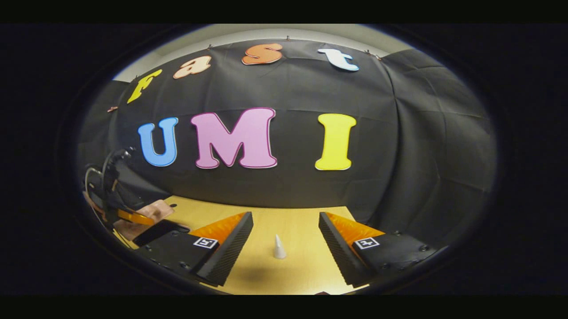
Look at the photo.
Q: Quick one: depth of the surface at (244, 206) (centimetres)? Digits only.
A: 70
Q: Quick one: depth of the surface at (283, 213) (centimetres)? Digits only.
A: 65
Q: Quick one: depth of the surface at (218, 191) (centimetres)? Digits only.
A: 62
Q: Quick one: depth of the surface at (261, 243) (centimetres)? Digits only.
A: 45
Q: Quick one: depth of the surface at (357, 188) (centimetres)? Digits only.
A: 61
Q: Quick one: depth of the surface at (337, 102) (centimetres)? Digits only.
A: 45
